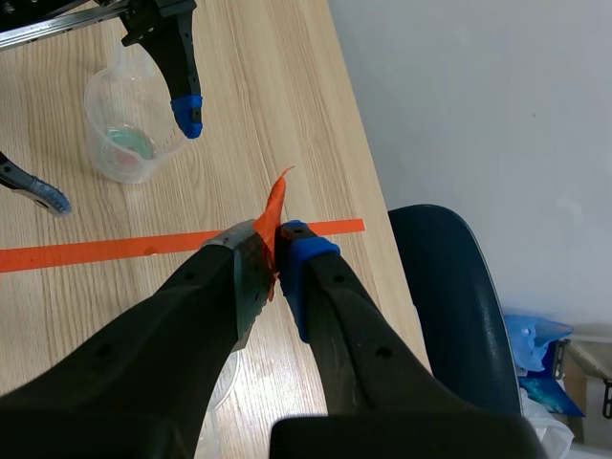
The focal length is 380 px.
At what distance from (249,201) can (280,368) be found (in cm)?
20.5

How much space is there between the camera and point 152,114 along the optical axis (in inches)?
16.76

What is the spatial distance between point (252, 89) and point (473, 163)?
830 mm

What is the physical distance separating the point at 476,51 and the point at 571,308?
1.38 metres

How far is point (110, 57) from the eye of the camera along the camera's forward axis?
0.42 metres

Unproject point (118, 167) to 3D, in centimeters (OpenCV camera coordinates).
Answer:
(-18.0, -5.6, 34.7)

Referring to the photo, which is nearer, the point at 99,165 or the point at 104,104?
the point at 99,165

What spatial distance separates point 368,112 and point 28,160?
892 mm

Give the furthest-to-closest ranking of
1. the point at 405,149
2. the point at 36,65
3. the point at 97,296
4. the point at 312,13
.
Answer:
the point at 405,149
the point at 312,13
the point at 36,65
the point at 97,296

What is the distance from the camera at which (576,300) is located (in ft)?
5.29

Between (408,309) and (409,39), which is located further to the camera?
(409,39)

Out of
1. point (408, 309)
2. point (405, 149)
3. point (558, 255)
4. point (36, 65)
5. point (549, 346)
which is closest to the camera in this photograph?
point (36, 65)

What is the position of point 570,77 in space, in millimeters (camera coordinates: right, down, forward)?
(592, -342, 843)

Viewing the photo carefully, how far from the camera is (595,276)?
4.729 feet

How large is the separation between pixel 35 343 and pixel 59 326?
0.02 metres

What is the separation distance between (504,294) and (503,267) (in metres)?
0.25

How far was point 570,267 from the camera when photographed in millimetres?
1431

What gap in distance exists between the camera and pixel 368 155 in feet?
2.08

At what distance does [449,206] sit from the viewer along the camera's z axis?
131.6cm

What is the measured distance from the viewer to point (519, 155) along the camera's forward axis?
1059 mm

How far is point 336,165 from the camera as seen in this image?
58.1 centimetres

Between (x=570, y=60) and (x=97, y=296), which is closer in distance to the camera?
(x=97, y=296)

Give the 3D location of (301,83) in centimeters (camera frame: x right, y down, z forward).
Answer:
(-1.5, -22.7, 58.9)
